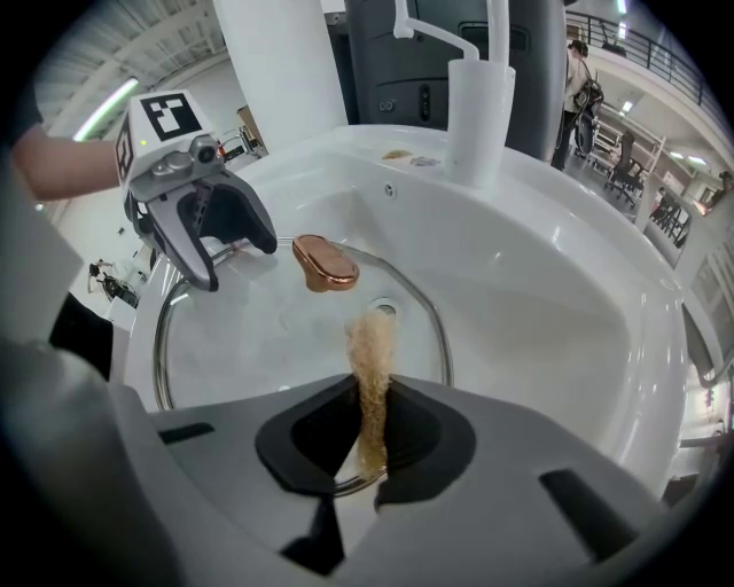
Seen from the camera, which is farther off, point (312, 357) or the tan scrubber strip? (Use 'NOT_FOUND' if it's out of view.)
Point (312, 357)
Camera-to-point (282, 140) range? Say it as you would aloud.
Fourteen inches
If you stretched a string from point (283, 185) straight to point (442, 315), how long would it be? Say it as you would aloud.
Seventeen inches
